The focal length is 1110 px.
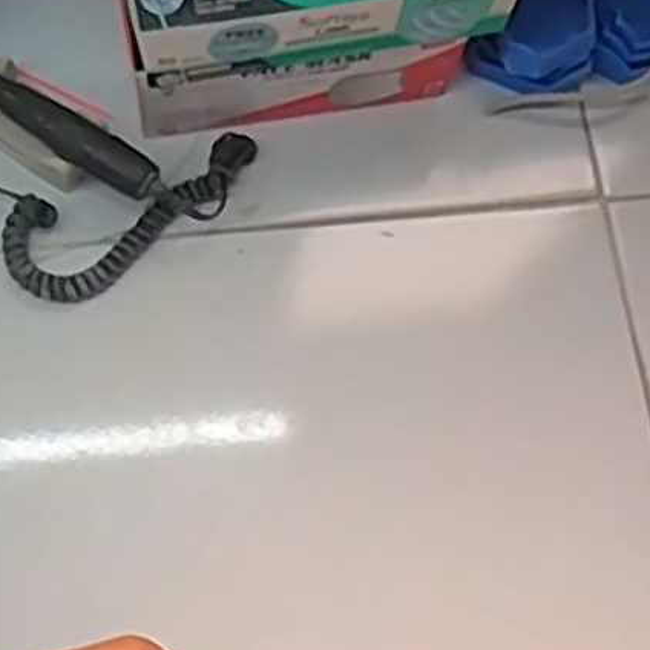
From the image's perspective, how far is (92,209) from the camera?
679mm

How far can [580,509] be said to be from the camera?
67.1 centimetres

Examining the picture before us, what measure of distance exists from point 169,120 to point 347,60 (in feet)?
0.378

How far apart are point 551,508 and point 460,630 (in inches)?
3.53

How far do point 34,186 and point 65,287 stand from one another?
0.072 meters

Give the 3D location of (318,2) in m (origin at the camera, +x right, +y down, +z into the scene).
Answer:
(-0.003, -0.170, 0.574)

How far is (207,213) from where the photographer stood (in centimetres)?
67.5

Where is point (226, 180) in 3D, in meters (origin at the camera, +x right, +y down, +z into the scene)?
(-0.062, -0.090, 0.683)

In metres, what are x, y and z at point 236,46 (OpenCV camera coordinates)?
(-0.047, -0.150, 0.586)

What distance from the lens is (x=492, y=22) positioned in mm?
628

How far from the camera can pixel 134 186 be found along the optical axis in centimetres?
64.3

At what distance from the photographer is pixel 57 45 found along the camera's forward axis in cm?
75.6

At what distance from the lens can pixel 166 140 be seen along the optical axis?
0.689m

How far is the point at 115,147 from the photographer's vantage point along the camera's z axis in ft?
2.128

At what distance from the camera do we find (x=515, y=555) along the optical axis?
67.5 centimetres

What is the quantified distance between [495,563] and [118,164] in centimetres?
32.5
